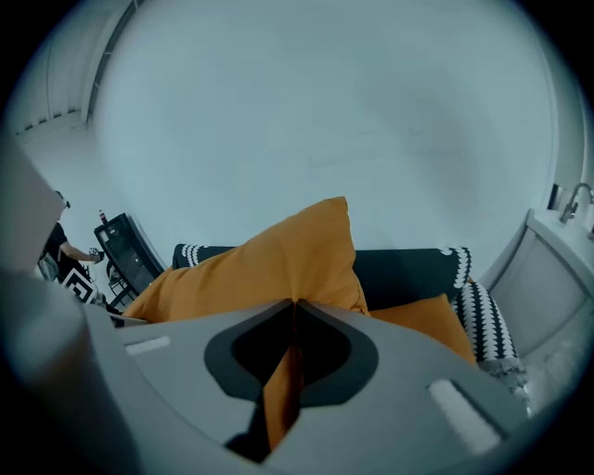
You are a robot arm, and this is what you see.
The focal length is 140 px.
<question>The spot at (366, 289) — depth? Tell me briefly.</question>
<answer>Somewhere near 419 millimeters.</answer>
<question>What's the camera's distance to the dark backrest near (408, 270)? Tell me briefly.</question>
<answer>The dark backrest near (408, 270) sits about 372 millimeters away.</answer>
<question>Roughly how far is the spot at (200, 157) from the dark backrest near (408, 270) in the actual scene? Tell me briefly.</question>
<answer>About 842 millimeters, straight-line.</answer>
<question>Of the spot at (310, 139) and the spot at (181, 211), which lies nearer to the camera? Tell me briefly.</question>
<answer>That would be the spot at (310, 139).</answer>
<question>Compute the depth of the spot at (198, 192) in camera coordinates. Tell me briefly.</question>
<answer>Somewhere near 536 millimeters.</answer>
